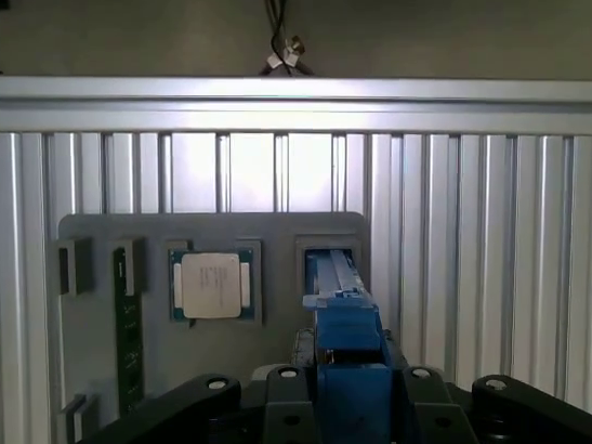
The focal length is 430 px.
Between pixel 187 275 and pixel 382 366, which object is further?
pixel 187 275

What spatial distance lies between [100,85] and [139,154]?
0.174 feet

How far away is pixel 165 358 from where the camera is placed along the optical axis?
0.294 metres

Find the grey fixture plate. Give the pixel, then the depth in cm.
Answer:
[97,232], 28.7 cm

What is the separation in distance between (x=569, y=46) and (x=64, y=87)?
4.039ft

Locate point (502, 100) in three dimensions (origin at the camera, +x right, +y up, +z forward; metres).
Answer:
(0.142, 0.084, 0.284)

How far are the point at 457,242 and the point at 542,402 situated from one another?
20.8cm

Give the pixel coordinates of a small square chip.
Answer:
(212, 285)

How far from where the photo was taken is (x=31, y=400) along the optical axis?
299mm

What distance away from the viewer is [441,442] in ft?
0.253

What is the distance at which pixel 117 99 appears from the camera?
0.289 meters

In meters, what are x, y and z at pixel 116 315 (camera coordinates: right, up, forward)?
(-0.110, -0.057, 0.265)

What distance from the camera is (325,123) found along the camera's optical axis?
0.287 m

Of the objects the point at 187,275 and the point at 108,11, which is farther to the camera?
the point at 108,11

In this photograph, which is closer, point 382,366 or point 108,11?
point 382,366

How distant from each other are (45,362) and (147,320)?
0.253 feet

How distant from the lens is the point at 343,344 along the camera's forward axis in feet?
0.399

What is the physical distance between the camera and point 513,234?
290 mm

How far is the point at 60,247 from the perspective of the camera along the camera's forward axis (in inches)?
10.48
